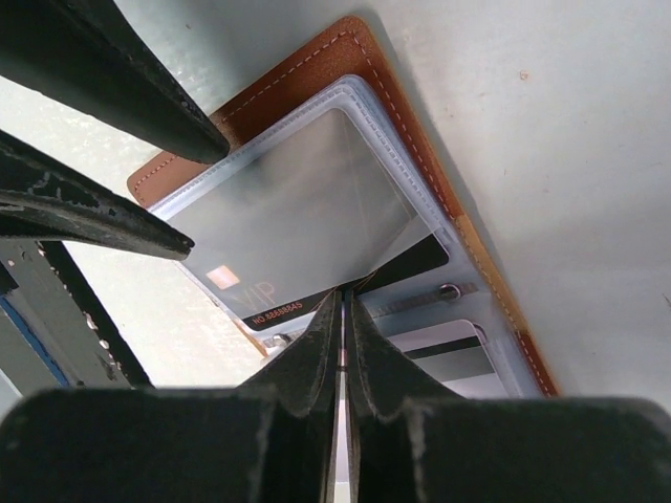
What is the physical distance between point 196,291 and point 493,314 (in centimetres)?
11.8

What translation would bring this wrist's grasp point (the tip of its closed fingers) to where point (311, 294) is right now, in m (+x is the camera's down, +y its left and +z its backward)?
(-0.002, 0.010, -0.002)

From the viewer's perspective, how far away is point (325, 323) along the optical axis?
0.113 meters

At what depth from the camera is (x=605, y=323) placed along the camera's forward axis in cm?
12.3

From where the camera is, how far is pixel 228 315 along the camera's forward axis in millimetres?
174

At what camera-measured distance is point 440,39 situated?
104mm

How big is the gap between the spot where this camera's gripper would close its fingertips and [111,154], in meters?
0.100

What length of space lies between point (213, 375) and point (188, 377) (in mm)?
19

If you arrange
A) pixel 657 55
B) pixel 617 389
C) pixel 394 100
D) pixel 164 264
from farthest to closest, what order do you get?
pixel 164 264
pixel 617 389
pixel 394 100
pixel 657 55

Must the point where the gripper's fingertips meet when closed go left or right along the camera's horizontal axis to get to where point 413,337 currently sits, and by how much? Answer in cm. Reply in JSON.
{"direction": "right", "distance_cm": 2.1}

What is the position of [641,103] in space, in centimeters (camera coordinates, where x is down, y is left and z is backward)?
(-3.2, -6.6, -9.5)

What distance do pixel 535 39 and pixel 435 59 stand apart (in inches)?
0.87

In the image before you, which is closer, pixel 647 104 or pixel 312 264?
pixel 647 104

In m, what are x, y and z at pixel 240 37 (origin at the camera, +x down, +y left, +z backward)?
(-0.058, 0.026, -0.123)

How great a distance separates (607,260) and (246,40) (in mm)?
112

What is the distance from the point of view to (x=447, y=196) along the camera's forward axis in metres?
0.119

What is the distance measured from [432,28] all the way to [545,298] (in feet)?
0.256

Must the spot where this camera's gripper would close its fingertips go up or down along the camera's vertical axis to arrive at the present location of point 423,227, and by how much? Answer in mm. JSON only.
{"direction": "up", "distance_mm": 23}

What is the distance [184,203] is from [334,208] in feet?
0.164

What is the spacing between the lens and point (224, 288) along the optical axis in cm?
16.2

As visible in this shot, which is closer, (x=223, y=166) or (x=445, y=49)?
(x=445, y=49)

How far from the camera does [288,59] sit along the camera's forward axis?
0.381 ft

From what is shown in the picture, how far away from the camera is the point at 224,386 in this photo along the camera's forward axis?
21.5 centimetres

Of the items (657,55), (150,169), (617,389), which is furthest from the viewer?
(150,169)

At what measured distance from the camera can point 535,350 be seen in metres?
0.134

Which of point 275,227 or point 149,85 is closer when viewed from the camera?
point 149,85

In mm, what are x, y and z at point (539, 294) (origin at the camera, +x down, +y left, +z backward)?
(12, -58, -127)
